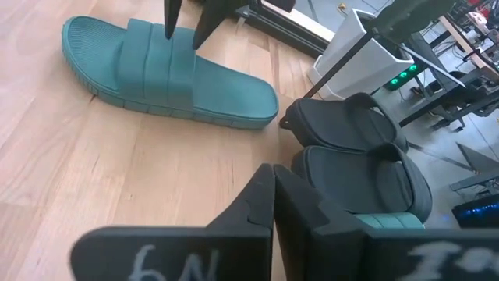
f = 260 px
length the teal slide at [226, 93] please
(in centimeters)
25.0
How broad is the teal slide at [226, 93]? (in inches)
4.0
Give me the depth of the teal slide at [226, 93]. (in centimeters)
32.6
